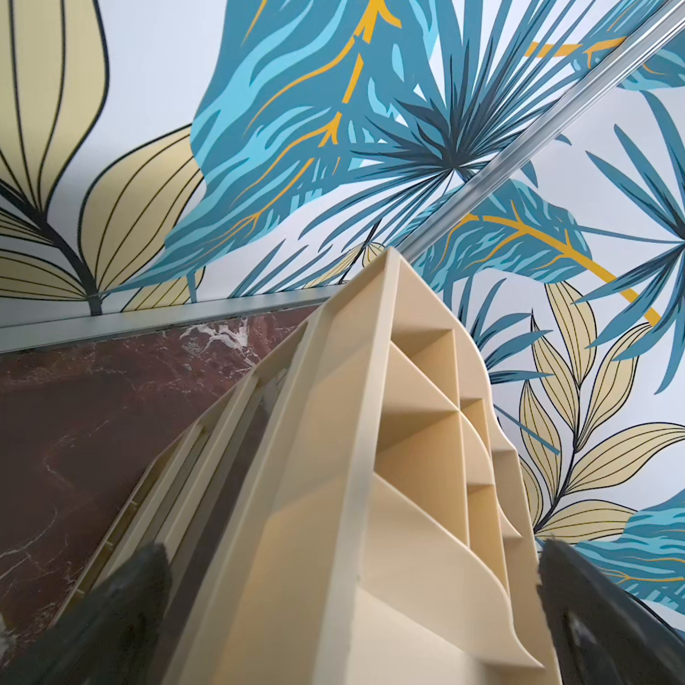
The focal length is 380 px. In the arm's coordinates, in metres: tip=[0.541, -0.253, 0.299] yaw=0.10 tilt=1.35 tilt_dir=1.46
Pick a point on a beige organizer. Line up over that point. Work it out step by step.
Beige organizer: at (352, 600)
Where the gripper would land: (47, 679)
Error right in the picture: about -0.009 m, after correcting for the viewing angle (in raw pixels, the point is right of the landing spot)
Error up in the picture: about -0.012 m, after correcting for the viewing angle (in raw pixels, the point is above the landing spot)
Picture right, in the arm's axes = (cos(yaw), sin(yaw)) = (cos(0.10), sin(0.10)) = (0.995, 0.100)
Picture up, in the arm's axes = (-sin(yaw), cos(yaw)) = (-0.100, 0.995)
Move = error right * picture right + error up * picture up = -0.009 * (0.995, 0.100) + (-0.012) * (-0.100, 0.995) = (-0.008, -0.013) m
Target = tip + move = (0.541, -0.253) + (-0.008, -0.013) = (0.533, -0.266) m
Length of the move = sqrt((-0.008)^2 + (-0.013)^2) = 0.015 m
Lined up before moving (within 0.02 m)? 0.015 < 0.02, so yes
